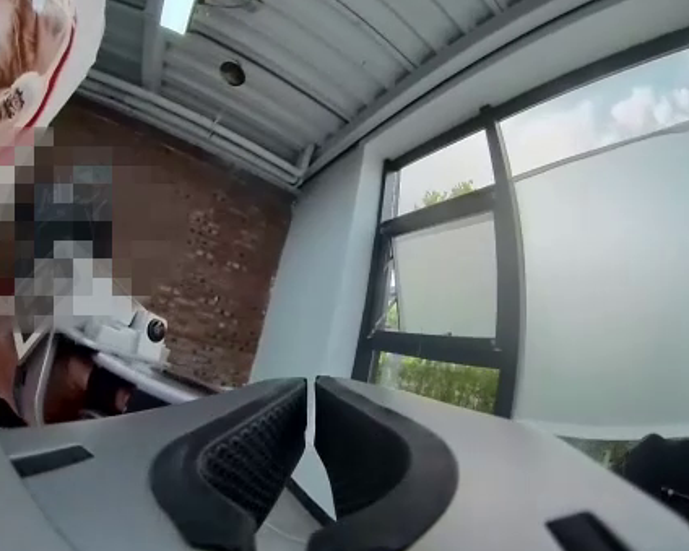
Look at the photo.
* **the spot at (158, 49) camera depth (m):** 1.11
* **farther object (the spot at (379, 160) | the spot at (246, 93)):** spot at (379, 160)
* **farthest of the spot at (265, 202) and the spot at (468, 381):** spot at (265, 202)
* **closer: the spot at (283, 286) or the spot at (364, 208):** spot at (364, 208)
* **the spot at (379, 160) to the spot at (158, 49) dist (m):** 2.17
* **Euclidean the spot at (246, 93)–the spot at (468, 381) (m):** 2.66
